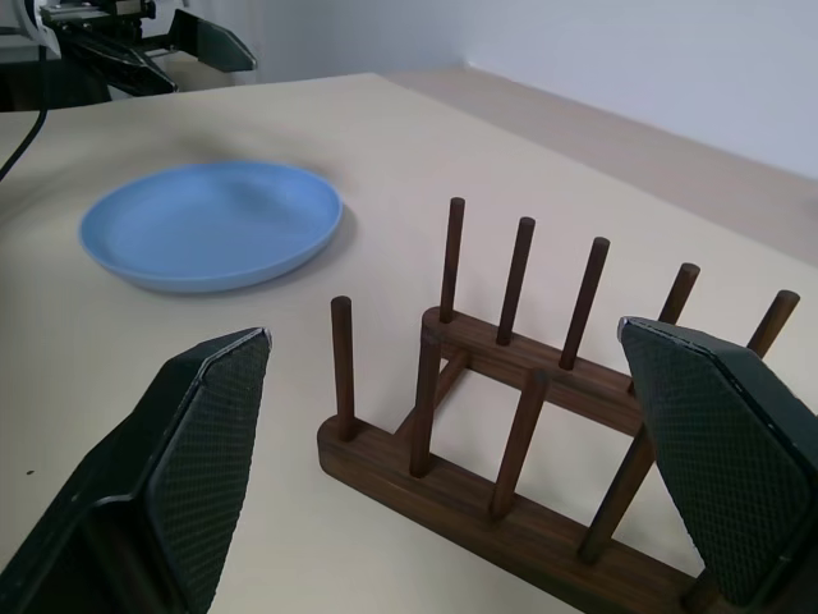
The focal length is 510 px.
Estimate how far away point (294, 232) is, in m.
0.39
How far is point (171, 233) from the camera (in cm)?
38.6
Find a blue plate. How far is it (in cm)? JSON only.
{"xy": [228, 224], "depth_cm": 40.2}
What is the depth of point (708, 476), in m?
0.07
